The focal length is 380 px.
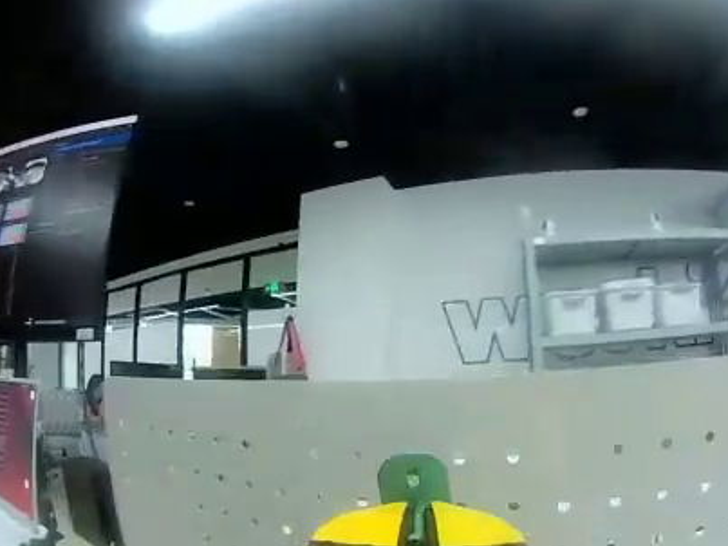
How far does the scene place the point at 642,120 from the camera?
2.015 metres

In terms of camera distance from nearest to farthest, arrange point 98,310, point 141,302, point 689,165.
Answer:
point 98,310 < point 689,165 < point 141,302

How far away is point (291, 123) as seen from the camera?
98.46 inches

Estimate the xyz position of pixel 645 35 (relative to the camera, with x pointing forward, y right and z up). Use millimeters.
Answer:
(1412, 1498, 1450)

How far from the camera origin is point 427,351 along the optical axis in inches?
106.69

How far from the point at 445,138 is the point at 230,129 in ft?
5.028

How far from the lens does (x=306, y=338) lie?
288.5 cm

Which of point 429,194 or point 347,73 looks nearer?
point 347,73

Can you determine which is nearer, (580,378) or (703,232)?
(580,378)

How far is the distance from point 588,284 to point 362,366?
1.703 m

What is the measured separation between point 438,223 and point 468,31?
152.6 cm

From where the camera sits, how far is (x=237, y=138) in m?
2.604

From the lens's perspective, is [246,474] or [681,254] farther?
[681,254]

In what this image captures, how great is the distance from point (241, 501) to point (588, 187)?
3.051 m

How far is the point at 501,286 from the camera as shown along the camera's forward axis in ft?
8.609

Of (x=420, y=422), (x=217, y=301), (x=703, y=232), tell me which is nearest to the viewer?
(x=420, y=422)

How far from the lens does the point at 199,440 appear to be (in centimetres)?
22.4

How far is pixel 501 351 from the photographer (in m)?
2.507

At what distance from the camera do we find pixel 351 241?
2982 millimetres

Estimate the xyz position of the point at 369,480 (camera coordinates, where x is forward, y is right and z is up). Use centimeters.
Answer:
(17.4, 0.1, -10.4)

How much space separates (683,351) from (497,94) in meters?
2.163

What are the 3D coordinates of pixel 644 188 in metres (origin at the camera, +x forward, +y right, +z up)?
(2.350, 2.132, 0.743)

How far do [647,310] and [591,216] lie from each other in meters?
1.068
